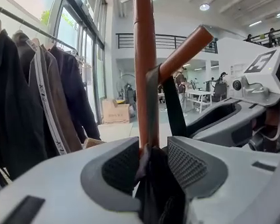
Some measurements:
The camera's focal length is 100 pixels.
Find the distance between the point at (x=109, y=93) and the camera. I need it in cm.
358.1 centimetres

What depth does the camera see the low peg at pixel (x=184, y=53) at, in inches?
3.2 inches

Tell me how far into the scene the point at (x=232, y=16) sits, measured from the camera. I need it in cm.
297.7 centimetres

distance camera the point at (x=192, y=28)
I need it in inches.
151.7 inches

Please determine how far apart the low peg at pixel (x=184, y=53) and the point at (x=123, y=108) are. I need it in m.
2.737 metres

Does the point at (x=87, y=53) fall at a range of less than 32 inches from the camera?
No

